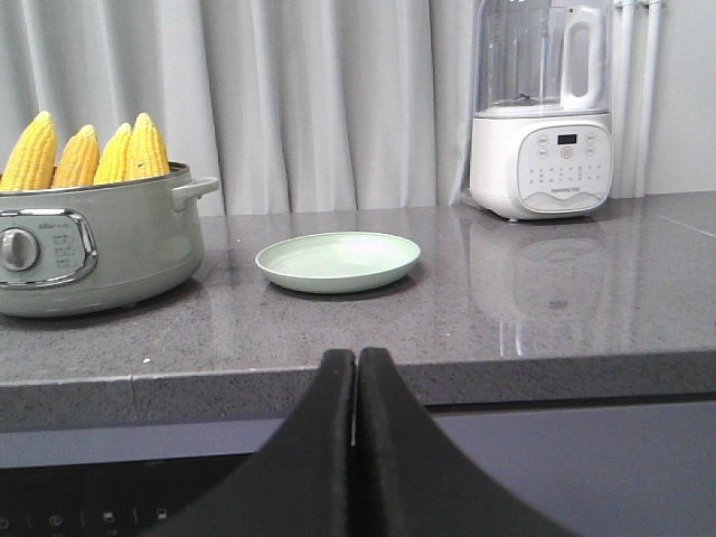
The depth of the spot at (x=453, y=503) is 6.4 cm.
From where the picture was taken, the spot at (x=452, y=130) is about 103.1 cm away.
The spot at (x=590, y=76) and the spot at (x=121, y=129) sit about 69.4 cm from each other.
